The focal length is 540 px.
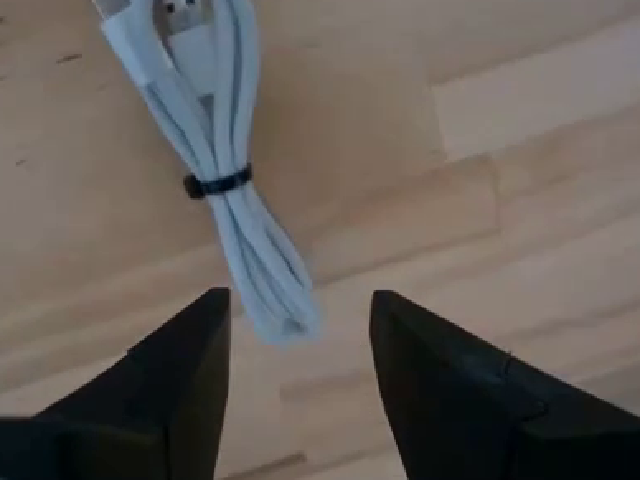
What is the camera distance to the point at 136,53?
0.362 feet

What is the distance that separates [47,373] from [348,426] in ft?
0.323

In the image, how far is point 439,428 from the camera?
7.8cm

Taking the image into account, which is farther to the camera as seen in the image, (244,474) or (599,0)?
(244,474)

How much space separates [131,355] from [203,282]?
80 millimetres

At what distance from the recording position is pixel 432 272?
0.164 metres

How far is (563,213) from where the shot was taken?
163 millimetres

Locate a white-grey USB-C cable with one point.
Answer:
(215, 137)

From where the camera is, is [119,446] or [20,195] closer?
[119,446]

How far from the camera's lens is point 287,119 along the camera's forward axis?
13.8cm

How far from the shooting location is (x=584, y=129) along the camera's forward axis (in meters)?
0.154

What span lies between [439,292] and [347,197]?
4.3 centimetres

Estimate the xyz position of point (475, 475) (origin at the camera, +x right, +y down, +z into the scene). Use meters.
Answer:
(0.019, 0.029, 0.070)

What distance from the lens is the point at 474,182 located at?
15.4 centimetres

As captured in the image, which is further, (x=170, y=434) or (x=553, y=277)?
(x=553, y=277)

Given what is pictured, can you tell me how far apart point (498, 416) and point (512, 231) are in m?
0.107

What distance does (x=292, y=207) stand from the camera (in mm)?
148

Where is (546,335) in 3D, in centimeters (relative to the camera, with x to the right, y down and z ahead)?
(7.2, 3.0, 18.0)
